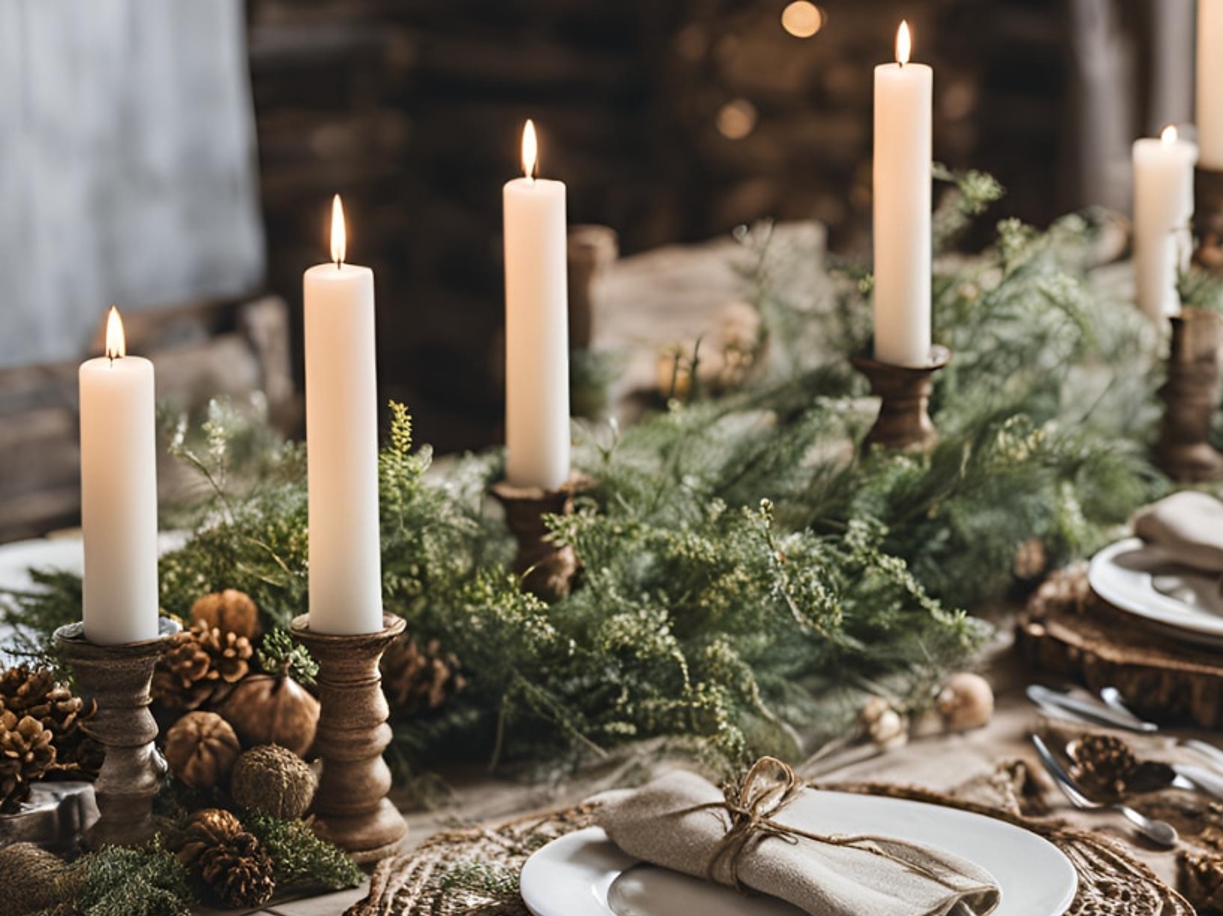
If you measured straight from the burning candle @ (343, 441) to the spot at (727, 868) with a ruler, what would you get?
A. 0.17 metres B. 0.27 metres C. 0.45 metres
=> B
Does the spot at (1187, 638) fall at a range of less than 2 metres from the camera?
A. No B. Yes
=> B
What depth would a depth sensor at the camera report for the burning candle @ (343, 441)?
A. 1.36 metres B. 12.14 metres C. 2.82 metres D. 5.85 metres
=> A
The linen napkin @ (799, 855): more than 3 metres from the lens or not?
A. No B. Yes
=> A
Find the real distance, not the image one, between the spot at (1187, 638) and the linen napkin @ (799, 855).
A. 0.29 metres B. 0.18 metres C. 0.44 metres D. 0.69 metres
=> C
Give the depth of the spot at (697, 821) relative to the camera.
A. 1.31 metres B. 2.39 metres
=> A
